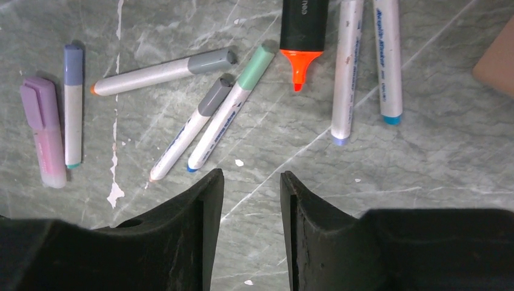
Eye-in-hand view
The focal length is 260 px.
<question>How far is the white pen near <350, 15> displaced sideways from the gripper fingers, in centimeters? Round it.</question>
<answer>Right 6 cm.</answer>
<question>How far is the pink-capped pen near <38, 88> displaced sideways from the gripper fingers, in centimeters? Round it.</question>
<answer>Left 18 cm.</answer>
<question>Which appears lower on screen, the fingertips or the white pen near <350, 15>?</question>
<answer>The fingertips.</answer>
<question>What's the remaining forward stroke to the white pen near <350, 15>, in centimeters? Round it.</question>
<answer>Approximately 8 cm.</answer>
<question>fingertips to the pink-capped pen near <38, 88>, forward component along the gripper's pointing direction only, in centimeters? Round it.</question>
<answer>Approximately 9 cm.</answer>
